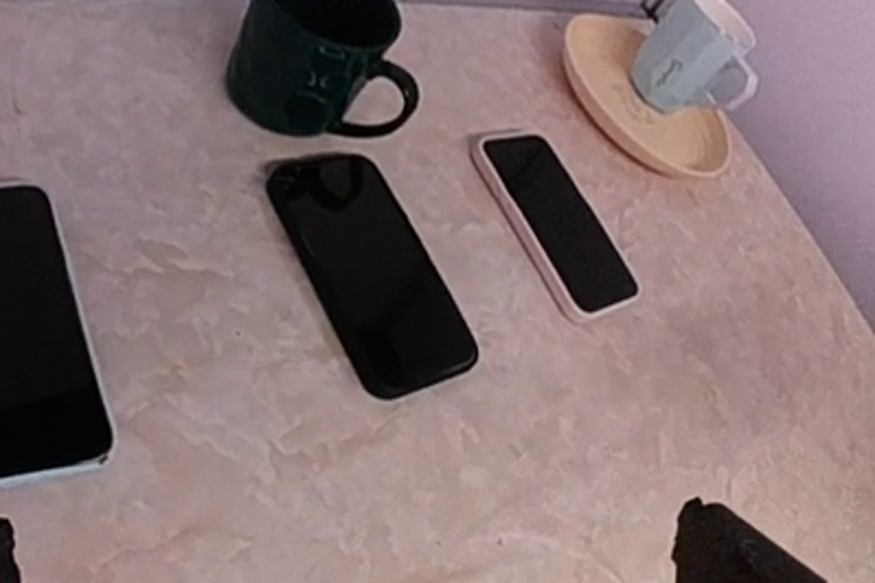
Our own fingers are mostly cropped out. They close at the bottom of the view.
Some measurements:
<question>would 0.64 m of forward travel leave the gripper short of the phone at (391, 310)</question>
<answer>Nope.</answer>
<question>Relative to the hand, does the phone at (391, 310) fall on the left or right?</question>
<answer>Right.</answer>
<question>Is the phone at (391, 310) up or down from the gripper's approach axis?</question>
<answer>Down.</answer>
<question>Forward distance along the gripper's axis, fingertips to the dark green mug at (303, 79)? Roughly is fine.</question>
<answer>0.36 m.</answer>
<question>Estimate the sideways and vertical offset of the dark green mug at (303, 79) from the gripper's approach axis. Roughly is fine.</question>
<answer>Left 0.02 m, down 0.06 m.</answer>
